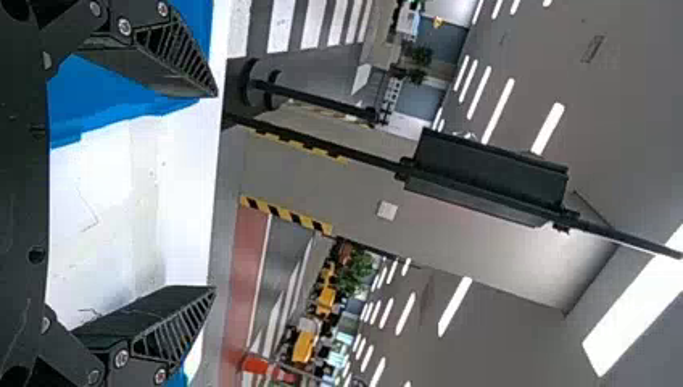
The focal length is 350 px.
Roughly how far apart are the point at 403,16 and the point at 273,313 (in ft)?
24.216

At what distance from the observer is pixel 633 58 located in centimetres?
288.2

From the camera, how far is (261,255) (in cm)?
412.9

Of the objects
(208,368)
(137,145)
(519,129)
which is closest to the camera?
(137,145)

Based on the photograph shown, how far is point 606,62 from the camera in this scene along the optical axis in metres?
3.272

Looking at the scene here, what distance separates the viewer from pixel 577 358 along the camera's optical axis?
2.354 metres

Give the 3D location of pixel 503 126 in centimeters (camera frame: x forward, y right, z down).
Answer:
(568.0, 264.1, -107.5)

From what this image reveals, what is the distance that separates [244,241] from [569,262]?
2.705 metres

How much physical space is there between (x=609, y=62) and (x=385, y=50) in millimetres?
4565

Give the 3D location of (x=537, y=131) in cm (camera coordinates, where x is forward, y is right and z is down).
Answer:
(431.5, 243.2, -75.8)

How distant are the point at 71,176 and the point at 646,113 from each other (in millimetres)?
3347

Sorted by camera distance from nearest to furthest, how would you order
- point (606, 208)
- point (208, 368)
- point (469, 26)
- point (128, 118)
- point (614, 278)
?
point (128, 118) → point (614, 278) → point (606, 208) → point (208, 368) → point (469, 26)

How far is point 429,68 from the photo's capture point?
12.336 metres

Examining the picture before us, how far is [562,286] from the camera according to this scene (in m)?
2.537

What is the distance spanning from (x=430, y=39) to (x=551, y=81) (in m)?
8.543

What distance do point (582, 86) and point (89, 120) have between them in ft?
14.380

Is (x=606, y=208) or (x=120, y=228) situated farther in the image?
(x=606, y=208)

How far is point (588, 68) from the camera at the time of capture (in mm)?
3542

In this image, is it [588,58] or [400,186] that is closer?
[400,186]

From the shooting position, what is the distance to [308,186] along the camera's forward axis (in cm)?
266.3

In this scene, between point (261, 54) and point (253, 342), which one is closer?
point (261, 54)

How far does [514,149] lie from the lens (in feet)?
15.860

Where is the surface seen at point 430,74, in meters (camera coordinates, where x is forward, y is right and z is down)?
(12.406, 3.173, -4.187)
